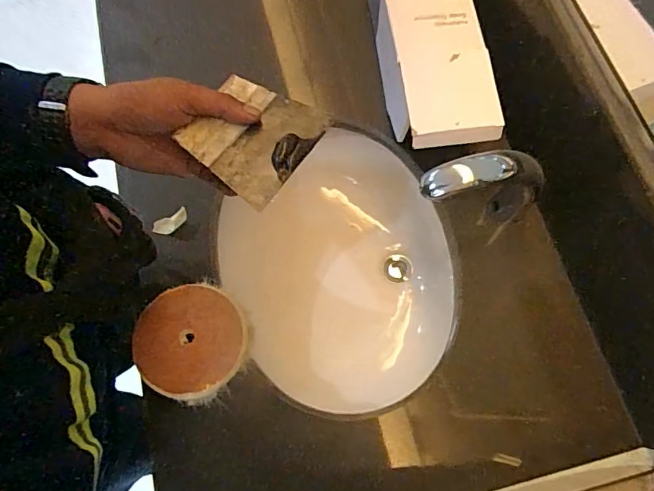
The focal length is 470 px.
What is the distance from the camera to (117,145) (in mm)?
382

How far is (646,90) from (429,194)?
0.361 meters

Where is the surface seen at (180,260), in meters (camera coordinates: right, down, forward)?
(-0.211, 0.022, 0.671)

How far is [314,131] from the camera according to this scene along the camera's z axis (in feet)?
1.283

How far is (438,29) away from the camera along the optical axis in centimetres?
64.1

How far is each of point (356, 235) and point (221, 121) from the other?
0.484 m

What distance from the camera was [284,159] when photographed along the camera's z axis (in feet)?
1.236

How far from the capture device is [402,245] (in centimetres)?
86.5

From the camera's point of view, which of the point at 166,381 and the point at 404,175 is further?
the point at 404,175

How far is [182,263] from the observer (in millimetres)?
672

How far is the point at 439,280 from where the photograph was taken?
84.6cm

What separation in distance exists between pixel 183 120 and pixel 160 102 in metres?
0.022

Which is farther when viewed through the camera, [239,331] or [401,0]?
[401,0]

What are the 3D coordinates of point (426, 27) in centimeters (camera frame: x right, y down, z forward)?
(13.7, -30.1, 64.6)

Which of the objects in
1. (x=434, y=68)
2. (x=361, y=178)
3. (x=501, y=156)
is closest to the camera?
(x=501, y=156)

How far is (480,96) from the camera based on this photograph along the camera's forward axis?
1.987 ft

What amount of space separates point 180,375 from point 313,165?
411 millimetres

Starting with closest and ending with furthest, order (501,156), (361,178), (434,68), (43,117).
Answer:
(43,117), (501,156), (434,68), (361,178)

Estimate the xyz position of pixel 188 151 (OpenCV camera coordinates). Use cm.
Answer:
(-11.1, -7.5, 37.6)

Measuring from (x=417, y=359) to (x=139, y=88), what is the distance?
2.018 feet

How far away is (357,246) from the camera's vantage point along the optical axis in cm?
84.2

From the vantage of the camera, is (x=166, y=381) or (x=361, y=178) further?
(x=361, y=178)

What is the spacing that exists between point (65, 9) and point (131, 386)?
5.364 ft
